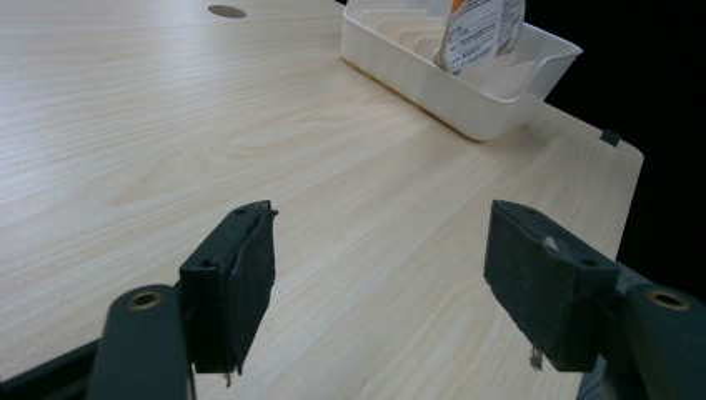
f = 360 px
Locate the tray with one point.
column 467, row 100

Estimate depth: pixel column 556, row 209. Answer in centimeters.
Relative to the camera, pixel column 556, row 209 sits at a depth of 30.9 cm.

Which is at less depth: pixel column 560, row 384 or pixel column 233, row 60?
Of pixel column 560, row 384 and pixel column 233, row 60, the camera is closer to pixel column 560, row 384.

